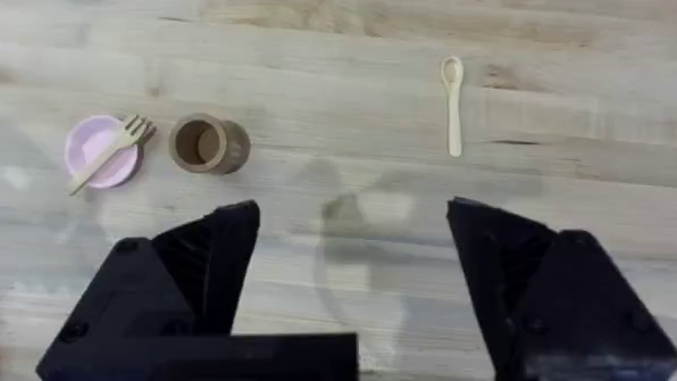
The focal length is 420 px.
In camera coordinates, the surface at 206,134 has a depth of 0.440 m.
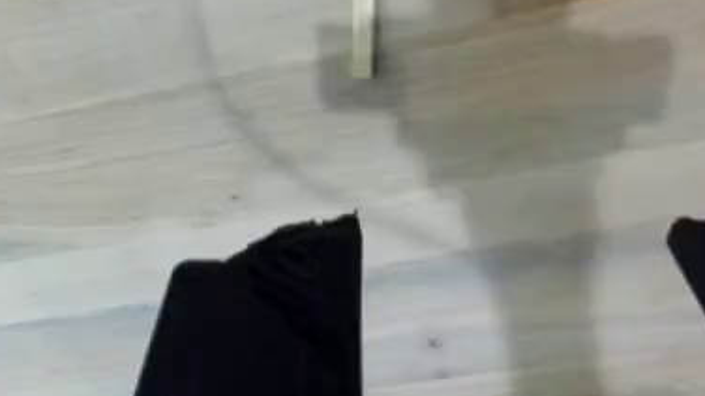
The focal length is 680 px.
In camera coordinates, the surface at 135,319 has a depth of 0.470 m.
